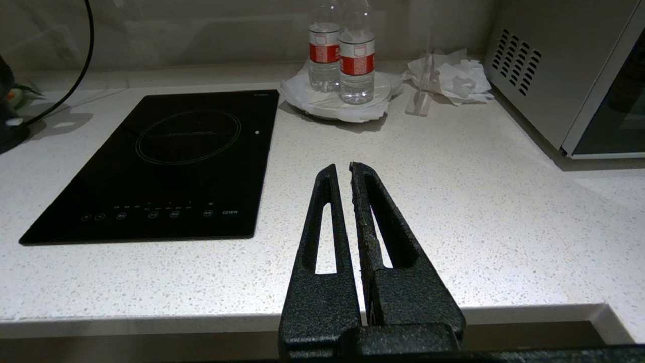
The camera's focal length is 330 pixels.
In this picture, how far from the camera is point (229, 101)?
71.0cm
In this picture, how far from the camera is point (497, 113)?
65.0cm
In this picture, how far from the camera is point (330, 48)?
62.3cm
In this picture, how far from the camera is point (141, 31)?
72.7cm
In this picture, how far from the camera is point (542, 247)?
40.0cm
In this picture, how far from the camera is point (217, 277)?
38.3cm
